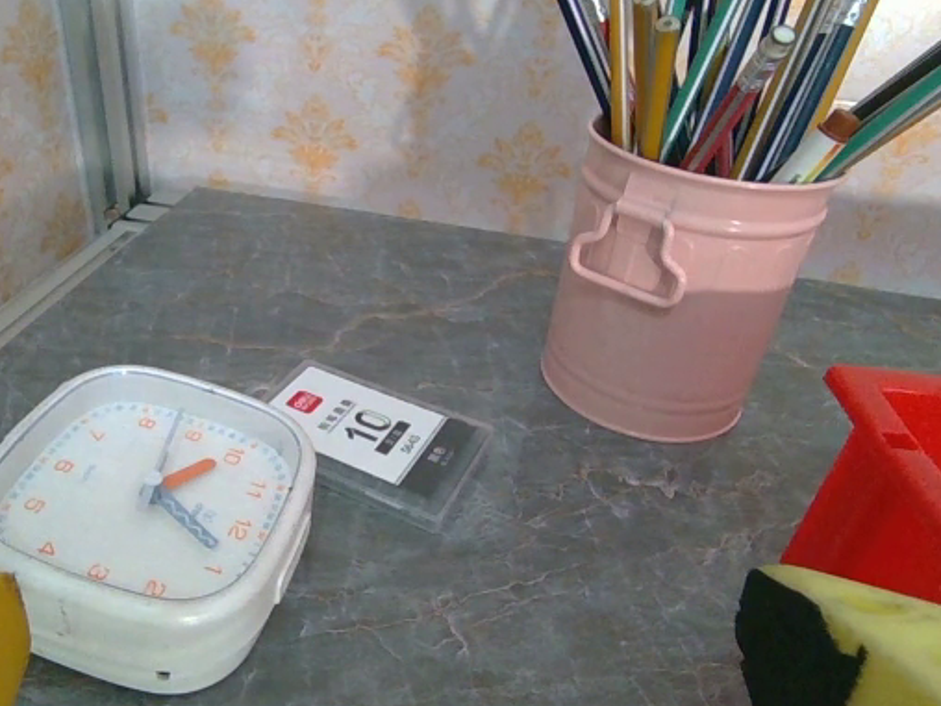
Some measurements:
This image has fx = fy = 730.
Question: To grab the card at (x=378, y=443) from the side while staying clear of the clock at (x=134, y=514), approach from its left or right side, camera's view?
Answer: right

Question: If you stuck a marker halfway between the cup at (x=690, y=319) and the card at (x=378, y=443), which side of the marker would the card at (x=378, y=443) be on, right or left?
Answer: left

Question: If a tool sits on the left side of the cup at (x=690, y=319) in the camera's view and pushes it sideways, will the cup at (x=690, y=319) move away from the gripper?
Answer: yes

